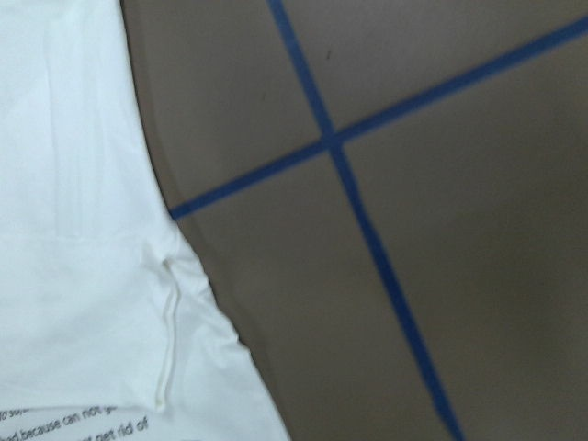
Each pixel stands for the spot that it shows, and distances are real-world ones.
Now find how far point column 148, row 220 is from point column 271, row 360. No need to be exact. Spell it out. fourteen centimetres
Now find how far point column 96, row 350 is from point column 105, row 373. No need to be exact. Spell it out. two centimetres
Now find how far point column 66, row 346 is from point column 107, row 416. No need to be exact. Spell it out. seven centimetres
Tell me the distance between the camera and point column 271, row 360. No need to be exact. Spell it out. thirty centimetres
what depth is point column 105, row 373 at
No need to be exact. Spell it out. thirty-four centimetres
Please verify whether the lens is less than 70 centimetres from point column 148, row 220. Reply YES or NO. YES
